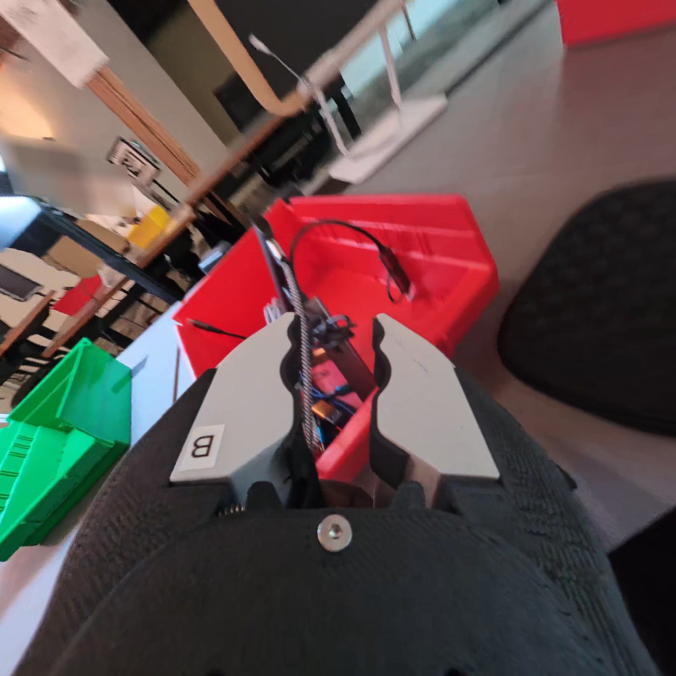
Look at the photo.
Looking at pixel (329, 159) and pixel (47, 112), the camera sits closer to pixel (329, 159).
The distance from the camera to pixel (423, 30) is 13 ft.
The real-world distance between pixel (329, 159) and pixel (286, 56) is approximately 10 ft.
